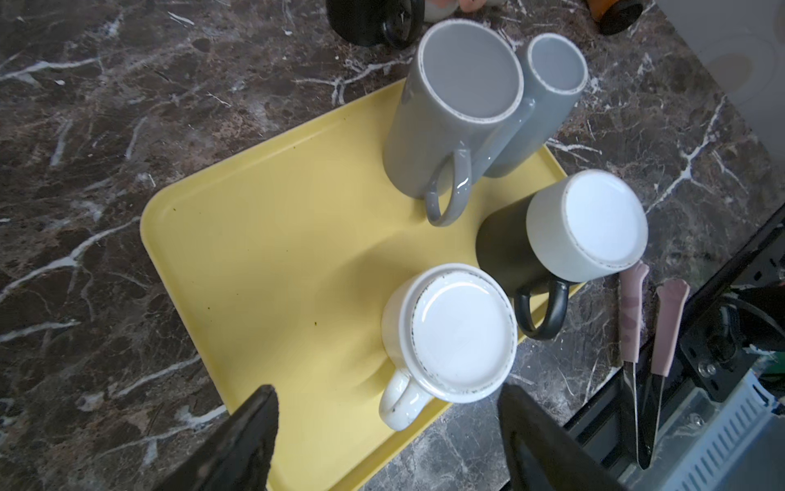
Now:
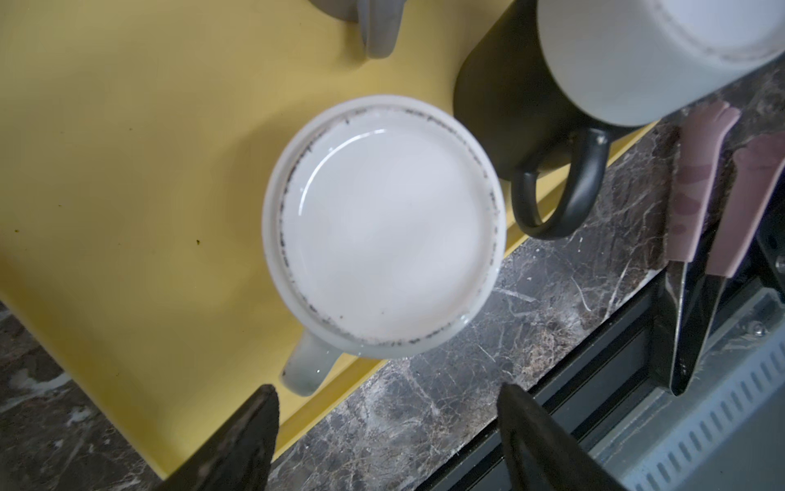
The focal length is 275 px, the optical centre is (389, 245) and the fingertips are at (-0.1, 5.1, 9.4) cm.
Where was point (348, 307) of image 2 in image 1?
[441, 369]
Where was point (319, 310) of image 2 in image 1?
[428, 370]
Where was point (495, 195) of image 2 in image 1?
[511, 316]
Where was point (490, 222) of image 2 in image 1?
[510, 330]
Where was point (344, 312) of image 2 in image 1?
[439, 372]
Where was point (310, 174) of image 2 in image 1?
[428, 301]
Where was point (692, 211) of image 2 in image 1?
[632, 327]
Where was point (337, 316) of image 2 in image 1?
[435, 373]
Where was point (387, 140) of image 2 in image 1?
[461, 287]
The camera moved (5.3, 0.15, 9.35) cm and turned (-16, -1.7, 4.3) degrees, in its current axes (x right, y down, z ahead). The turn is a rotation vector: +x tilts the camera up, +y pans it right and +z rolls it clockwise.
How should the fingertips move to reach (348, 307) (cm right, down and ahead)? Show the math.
Same point in image 1: (441, 369)
Lens distortion: small
With the camera's turn undone = (441, 369) rotated by (16, 1.7, -4.3) degrees = (451, 281)
Disparity in x = 451 − 348 = 103 px
Pixels from centre = 451 − 389 = 62 px
Depth = (focal length × move right − pixels from centre × move ahead) / disparity = (275 × 5.3 − 62 × 9.35) / 103 = (1457.5 − 579.7) / 103 = 877.8 / 103 = 8.5 cm
Right of the camera = (x − centre x) × depth / focal length = (348 − 389) × 8.5 / 275 = -1.3 cm
Down from the camera = (y − centre y) × depth / focal length = (307 − 245) × 8.5 / 275 = 1.9 cm
From the fingertips = (right, down, depth) − fingertips = (-1.3, 1.9, 8.5) − (-0.1, 5.1, 9.4) = (-1.2, -3.2, -0.9) cm
Between the fingers? no
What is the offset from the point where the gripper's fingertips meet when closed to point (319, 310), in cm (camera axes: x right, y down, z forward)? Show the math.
Same point in image 1: (428, 370)
Lens distortion: small
With the camera's turn undone = (428, 370) rotated by (16, 1.7, -4.3) degrees = (439, 283)
Disparity in x = 439 − 319 = 120 px
Pixels from centre = 439 − 389 = 50 px
Depth = (focal length × move right − pixels from centre × move ahead) / disparity = (275 × 5.3 − 50 × 9.35) / 120 = (1457.5 − 467.5) / 120 = 990 / 120 = 8.2 cm
Right of the camera ≈ -2.1 cm
Down from the camera ≈ 1.8 cm
From the fingertips = (right, down, depth) − fingertips = (-2.1, 1.8, 8.2) − (-0.1, 5.1, 9.4) = (-2.0, -3.3, -1.2) cm
Between the fingers? no
